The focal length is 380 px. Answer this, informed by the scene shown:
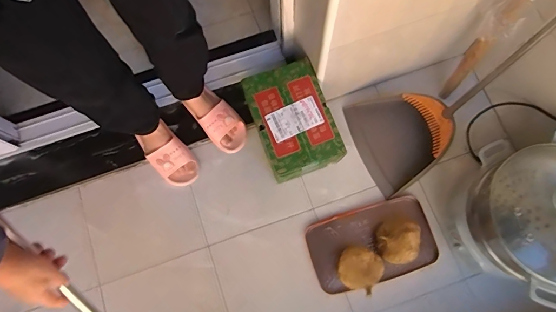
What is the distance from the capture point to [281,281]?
97.6 cm

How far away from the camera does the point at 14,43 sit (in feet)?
1.70

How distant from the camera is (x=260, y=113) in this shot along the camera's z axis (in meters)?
0.93

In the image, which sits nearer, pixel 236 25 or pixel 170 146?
pixel 170 146

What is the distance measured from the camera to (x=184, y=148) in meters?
1.04

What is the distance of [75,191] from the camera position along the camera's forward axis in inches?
41.17

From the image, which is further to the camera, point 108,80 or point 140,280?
point 140,280

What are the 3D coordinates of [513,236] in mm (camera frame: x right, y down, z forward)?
(520, 178, 835)

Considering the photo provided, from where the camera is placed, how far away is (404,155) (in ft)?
3.35

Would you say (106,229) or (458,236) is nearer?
(458,236)

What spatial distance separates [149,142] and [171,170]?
0.316 ft

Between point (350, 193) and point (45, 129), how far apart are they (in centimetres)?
89.8

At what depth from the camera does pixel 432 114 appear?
0.99 metres

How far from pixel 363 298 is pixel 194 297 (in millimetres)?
428

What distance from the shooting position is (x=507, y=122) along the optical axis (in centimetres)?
102.7

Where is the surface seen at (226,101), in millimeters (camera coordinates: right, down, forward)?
(-145, -154, 1062)

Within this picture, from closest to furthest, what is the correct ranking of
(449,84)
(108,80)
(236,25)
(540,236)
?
(108,80) < (540,236) < (449,84) < (236,25)

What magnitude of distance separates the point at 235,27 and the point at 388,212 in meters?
0.70

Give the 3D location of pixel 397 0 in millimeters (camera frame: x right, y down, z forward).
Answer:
(229, -299, 726)

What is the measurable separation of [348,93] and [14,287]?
0.88 m

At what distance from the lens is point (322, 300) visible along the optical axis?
0.95 metres

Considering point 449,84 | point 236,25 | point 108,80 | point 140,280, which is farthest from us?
point 236,25

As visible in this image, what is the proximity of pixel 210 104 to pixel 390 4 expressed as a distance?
517 millimetres
